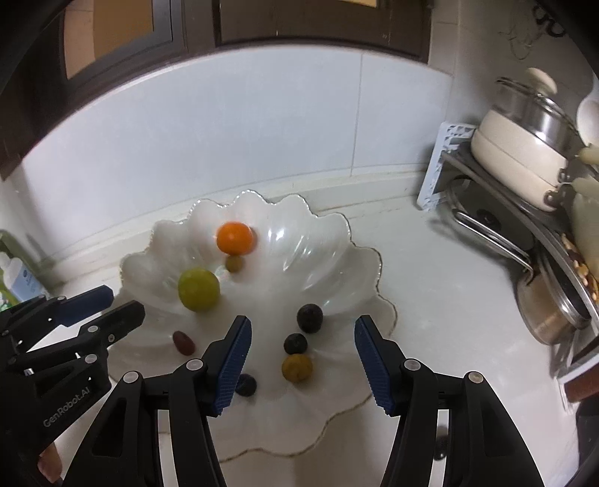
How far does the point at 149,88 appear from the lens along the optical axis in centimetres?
16.0

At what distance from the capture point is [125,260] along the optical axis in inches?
8.10

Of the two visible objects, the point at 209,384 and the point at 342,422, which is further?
the point at 342,422

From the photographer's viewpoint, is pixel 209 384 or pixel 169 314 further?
pixel 169 314

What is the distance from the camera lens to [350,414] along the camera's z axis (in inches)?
6.98

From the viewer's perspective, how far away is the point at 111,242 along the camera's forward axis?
10.68 inches

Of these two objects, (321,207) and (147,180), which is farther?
(321,207)

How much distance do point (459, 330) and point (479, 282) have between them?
0.322ft

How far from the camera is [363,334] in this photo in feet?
0.334

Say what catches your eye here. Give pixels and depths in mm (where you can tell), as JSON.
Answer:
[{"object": "small dark fruit", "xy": [442, 446]}, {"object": "yellow-brown fruit", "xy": [297, 367], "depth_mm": 184}, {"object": "metal rack", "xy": [528, 223]}, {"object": "orange", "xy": [235, 238], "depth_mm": 263}, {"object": "white scalloped bowl", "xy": [337, 232], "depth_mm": 246}, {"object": "small brown fruit", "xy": [234, 263], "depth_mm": 273}]

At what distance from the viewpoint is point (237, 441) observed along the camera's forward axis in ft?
0.403

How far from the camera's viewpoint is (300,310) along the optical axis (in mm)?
222

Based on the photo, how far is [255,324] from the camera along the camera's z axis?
23.3 centimetres

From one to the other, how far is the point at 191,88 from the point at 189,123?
0.146 ft

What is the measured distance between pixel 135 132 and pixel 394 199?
0.423m

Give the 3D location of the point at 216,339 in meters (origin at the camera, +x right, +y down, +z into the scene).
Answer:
(-0.092, 0.086, 0.221)

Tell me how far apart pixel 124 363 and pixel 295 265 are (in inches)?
8.66

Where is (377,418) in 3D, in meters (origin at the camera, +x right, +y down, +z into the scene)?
(0.071, 0.153, 0.172)
